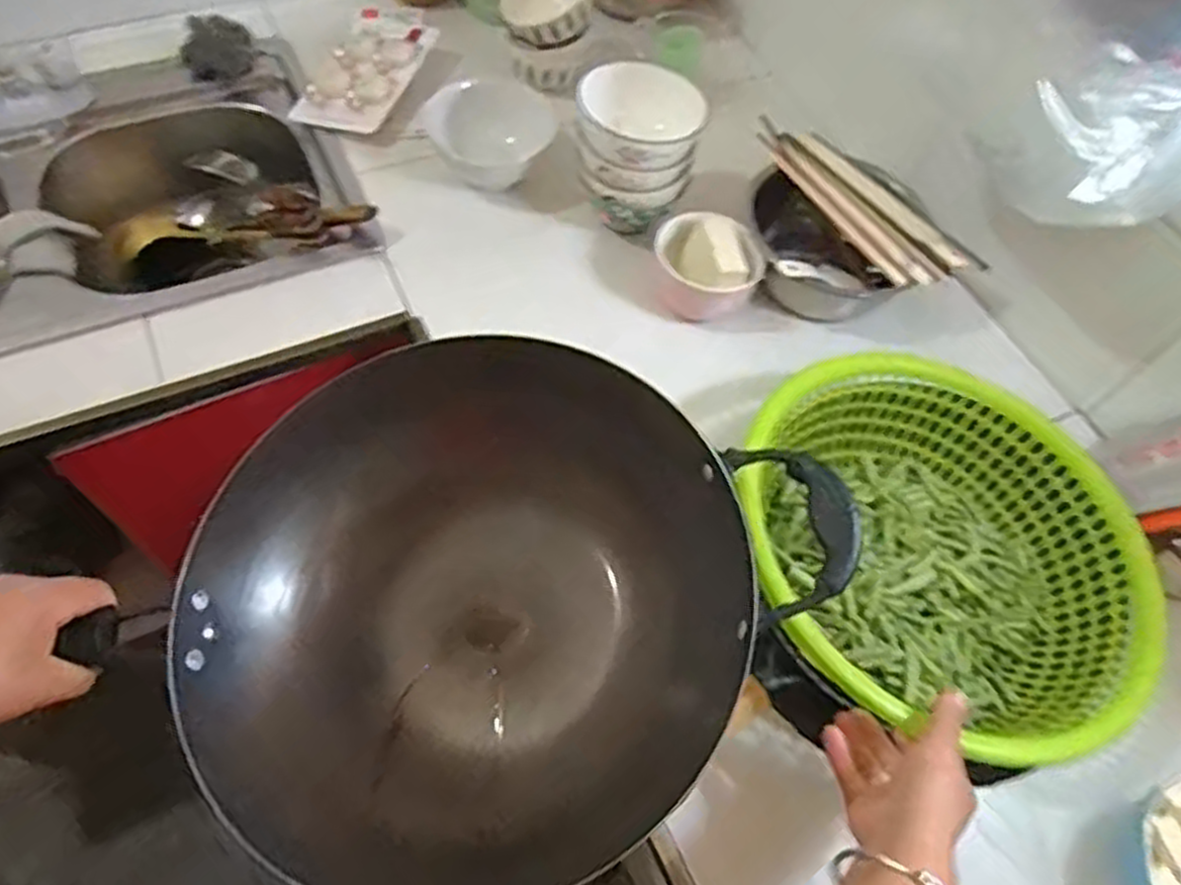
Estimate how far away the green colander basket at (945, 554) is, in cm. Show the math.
Opposite edges: (978, 377), (978, 784)
True size ≈ 34.9 cm
Size in the image = 784 − 377 = 407 px
Focal length ≈ 800 px
Depth = focal length × true size ÷ size in the image = 800 × 34.9 ÷ 407 = 68.6 cm
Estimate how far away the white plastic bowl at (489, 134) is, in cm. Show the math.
Opposite edges: (423, 126), (558, 126)
True size ≈ 15.5 cm
Size in the image = 558 − 423 = 135 px
Depth = focal length × true size ÷ size in the image = 800 × 15.5 ÷ 135 = 91.9 cm
